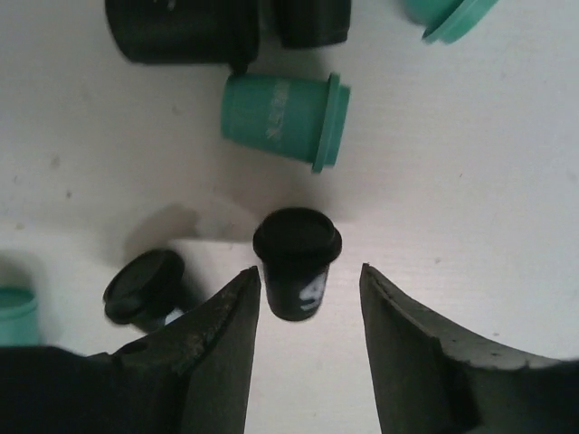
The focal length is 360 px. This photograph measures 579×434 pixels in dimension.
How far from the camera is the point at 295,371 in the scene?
197mm

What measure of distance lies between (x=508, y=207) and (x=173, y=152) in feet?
0.525

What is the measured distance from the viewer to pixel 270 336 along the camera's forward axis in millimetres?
185

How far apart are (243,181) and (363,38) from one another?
0.073 metres

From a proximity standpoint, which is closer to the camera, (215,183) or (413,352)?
(413,352)

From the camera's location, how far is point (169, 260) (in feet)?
0.464

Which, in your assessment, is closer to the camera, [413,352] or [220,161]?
[413,352]

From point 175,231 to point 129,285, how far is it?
0.099ft

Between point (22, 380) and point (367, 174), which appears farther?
point (367, 174)

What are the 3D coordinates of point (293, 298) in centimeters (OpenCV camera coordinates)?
(0.1, 3.2, 14.0)

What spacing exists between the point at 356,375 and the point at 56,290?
0.163 meters

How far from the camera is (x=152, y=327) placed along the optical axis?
0.453 ft

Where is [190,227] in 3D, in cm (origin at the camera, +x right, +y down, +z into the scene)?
(-4.4, 0.4, 15.6)

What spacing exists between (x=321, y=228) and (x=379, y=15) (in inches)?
3.29

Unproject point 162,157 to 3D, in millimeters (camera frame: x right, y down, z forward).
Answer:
(-52, -25, 143)

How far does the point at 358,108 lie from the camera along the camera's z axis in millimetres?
145

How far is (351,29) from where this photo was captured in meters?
0.133

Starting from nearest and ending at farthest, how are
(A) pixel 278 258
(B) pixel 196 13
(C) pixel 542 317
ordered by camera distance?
(B) pixel 196 13, (A) pixel 278 258, (C) pixel 542 317

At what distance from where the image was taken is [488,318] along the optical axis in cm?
20.1

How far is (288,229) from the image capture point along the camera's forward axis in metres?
0.136

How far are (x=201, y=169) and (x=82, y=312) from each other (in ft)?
0.296

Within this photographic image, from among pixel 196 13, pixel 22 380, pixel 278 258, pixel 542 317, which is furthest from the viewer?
pixel 542 317

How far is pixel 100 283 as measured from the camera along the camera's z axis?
0.161 metres
